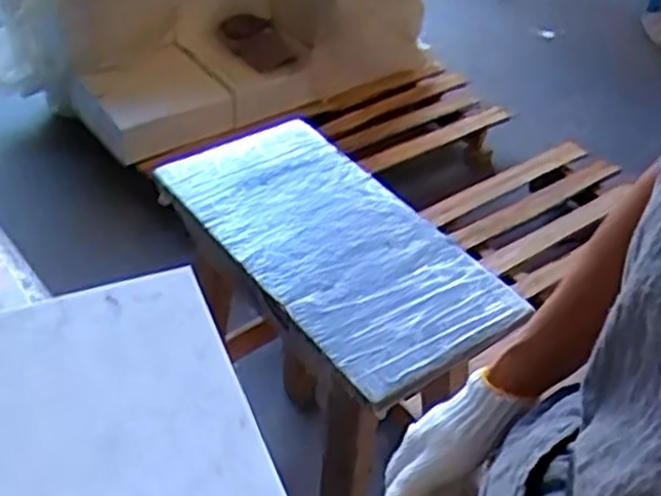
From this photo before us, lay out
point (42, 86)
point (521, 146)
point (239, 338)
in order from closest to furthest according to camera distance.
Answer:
point (239, 338) → point (42, 86) → point (521, 146)

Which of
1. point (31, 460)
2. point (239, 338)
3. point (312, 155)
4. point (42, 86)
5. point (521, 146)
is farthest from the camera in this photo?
point (521, 146)

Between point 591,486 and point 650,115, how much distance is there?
2.04 meters

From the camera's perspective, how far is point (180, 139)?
1.81m

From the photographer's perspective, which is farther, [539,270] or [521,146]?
[521,146]

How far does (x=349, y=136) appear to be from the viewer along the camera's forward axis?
1.91 m

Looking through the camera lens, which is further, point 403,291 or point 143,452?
point 403,291

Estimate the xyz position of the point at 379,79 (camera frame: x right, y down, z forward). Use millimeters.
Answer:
(130, -444, 2070)

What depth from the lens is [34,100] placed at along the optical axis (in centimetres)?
188.8

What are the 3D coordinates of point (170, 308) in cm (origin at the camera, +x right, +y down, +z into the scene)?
(-13.6, 5.2, 67.3)

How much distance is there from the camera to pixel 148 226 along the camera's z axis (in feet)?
5.96

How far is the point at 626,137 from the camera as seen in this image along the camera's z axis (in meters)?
2.06

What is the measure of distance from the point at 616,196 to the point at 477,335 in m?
1.12

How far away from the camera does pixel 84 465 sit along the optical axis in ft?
1.85

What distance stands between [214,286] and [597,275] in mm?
758

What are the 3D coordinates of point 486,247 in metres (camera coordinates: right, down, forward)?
(0.342, -0.001, 1.722)

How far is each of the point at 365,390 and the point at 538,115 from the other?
147.9 centimetres

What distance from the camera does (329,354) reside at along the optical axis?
864 millimetres

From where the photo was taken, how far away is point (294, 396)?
1644 millimetres

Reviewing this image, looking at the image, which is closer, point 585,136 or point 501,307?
point 501,307

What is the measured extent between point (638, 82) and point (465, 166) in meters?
0.64

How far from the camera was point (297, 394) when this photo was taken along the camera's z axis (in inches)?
63.87

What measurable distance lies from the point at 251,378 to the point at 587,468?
127.8cm
